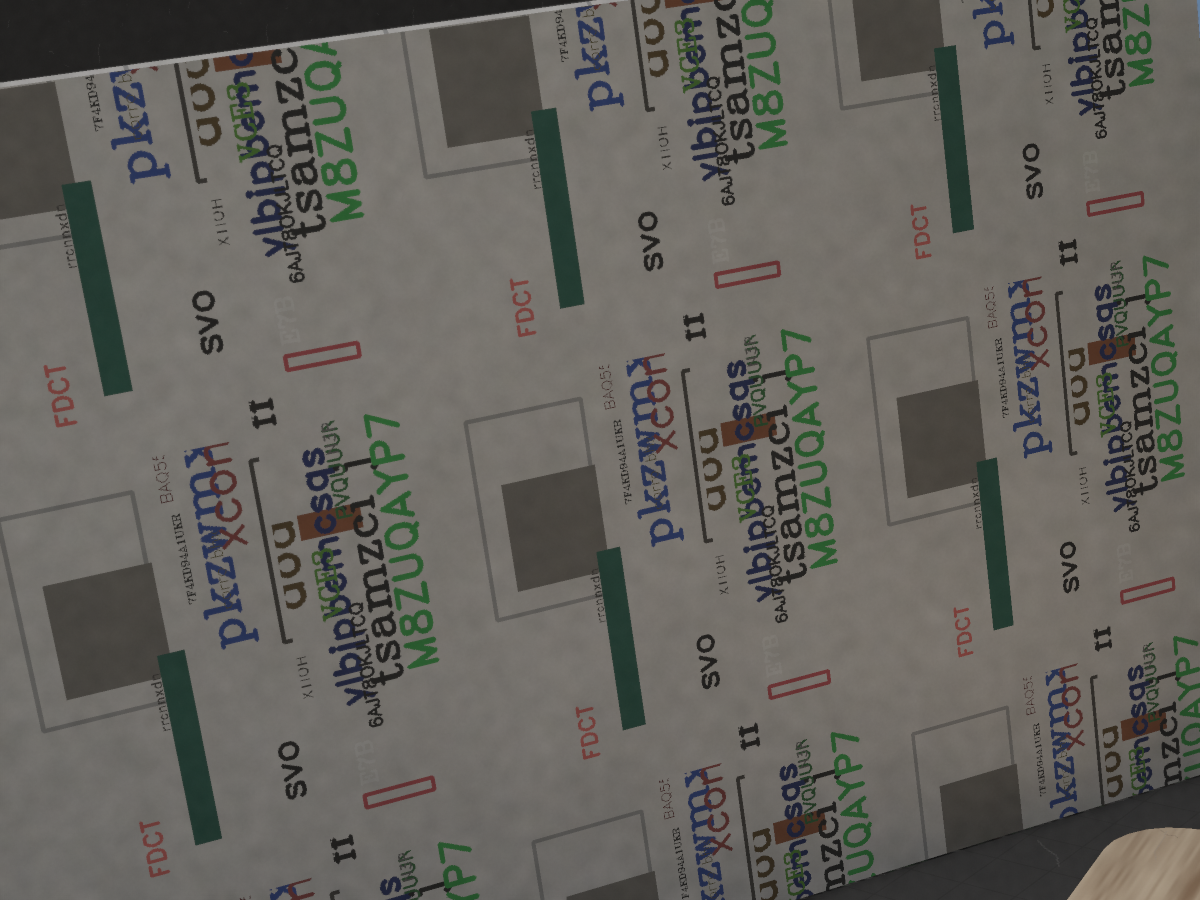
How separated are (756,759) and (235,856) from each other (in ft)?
0.347

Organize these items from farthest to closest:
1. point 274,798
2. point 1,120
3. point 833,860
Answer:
point 833,860 → point 274,798 → point 1,120

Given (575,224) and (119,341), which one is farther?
(575,224)

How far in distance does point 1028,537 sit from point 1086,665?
0.033 m

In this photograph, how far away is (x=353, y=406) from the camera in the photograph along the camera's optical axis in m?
0.339

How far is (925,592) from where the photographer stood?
0.386m

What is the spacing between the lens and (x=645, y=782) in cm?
37.1

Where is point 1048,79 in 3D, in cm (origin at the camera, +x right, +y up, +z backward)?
(9.1, 7.5, -37.8)

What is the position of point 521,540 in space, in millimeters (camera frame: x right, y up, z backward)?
(-15, -17, -354)

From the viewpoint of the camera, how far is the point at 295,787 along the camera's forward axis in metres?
0.346

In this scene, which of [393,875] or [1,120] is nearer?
[1,120]

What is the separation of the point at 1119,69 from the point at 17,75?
287mm

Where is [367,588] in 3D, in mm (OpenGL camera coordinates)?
(-43, -26, -345)

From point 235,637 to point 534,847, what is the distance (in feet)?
0.243

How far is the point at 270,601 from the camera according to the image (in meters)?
0.339

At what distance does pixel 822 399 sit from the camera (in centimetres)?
37.1

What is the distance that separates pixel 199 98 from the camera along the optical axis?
32.1 centimetres

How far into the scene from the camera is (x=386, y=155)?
334 millimetres

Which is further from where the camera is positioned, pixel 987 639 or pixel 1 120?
pixel 987 639

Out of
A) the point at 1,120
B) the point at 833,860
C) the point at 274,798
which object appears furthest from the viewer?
the point at 833,860

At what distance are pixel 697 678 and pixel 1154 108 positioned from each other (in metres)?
0.152

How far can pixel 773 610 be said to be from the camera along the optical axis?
37.5cm

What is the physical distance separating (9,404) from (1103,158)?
22.2 centimetres
